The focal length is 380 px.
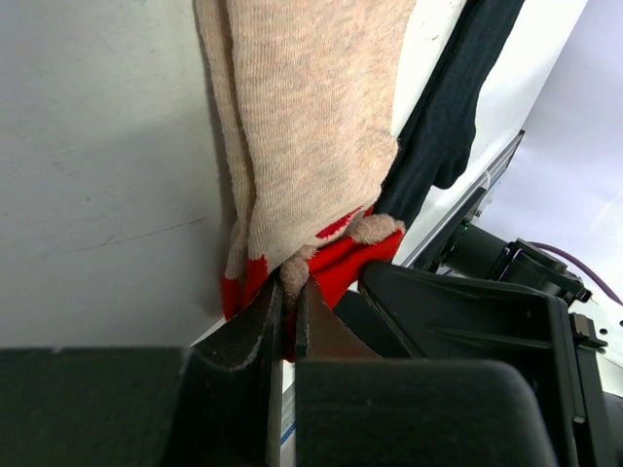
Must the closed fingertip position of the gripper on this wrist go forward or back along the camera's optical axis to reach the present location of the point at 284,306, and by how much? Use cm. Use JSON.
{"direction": "back", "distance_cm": 4.4}

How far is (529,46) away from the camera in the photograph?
1.090 feet

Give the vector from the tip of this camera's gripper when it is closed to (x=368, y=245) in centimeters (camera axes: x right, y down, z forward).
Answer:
(3.1, -1.4, 1.4)

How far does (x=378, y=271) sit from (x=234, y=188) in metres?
0.082

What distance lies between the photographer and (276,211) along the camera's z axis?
0.109 m

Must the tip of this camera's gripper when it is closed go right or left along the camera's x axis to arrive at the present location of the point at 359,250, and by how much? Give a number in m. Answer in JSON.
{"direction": "right", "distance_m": 0.027}

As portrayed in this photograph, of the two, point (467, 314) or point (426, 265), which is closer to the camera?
point (467, 314)

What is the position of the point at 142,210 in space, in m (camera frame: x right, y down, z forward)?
(-0.038, -0.006, 0.086)

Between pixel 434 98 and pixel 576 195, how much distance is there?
23.24 inches

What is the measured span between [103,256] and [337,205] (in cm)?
7.3

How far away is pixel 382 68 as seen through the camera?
0.408 ft

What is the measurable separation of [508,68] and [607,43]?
0.333 m

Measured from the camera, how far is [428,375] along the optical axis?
0.104 feet

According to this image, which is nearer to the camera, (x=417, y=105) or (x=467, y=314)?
(x=467, y=314)

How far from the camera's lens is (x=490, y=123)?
367 millimetres

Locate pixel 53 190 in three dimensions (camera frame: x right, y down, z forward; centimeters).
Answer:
(-4.6, -0.8, 6.8)

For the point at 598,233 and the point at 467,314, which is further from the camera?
the point at 598,233

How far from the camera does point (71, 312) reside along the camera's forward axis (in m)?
0.085

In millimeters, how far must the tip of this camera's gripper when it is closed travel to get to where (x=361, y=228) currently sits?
36

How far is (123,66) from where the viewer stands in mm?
66

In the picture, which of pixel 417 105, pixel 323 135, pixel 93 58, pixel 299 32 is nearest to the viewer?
pixel 93 58

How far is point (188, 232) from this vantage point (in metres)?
0.102

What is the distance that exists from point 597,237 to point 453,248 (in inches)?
14.30

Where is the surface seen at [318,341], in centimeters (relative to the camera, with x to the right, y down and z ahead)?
(0.2, 2.3, 8.1)

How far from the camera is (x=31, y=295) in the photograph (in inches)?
2.94

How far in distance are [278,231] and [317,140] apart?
0.029m

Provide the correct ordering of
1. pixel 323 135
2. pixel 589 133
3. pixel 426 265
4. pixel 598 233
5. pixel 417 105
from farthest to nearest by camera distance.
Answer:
pixel 598 233, pixel 589 133, pixel 426 265, pixel 417 105, pixel 323 135
